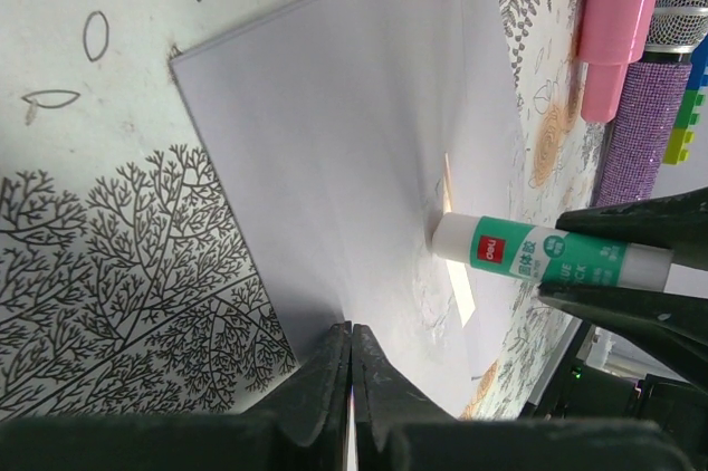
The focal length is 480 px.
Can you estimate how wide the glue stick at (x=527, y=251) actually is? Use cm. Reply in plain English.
About 1.8 cm.
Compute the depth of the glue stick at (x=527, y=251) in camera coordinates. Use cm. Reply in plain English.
Maybe 15.7 cm.
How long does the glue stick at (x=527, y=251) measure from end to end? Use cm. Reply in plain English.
Estimated 7.5 cm.
